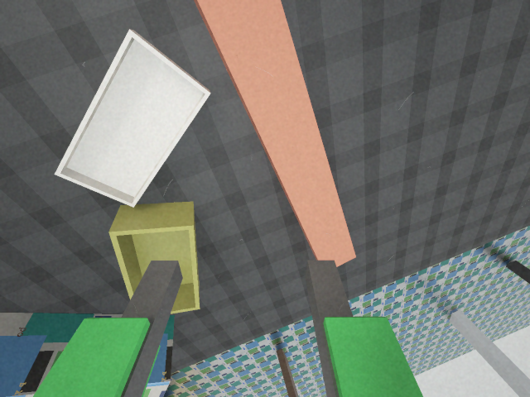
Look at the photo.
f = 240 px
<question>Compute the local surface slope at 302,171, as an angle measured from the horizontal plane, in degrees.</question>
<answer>0°</answer>
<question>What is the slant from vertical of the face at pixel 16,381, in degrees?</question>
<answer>0°</answer>
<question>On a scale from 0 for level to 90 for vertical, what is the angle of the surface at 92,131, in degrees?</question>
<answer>1°</answer>
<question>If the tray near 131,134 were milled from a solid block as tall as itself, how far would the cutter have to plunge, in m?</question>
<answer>0.008 meters</answer>
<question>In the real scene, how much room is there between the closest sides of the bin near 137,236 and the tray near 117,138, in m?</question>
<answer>0.004 meters</answer>
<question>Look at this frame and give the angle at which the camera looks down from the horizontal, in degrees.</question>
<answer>54°</answer>
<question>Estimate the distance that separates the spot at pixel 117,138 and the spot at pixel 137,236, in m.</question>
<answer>0.072 meters</answer>
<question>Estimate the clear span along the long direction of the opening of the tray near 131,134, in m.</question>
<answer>0.082 meters</answer>
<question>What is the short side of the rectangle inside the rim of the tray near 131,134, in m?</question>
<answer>0.038 meters</answer>
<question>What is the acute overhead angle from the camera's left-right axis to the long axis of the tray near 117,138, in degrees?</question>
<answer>49°</answer>
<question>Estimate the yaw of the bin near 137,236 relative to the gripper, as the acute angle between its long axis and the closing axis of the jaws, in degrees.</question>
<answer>84°</answer>
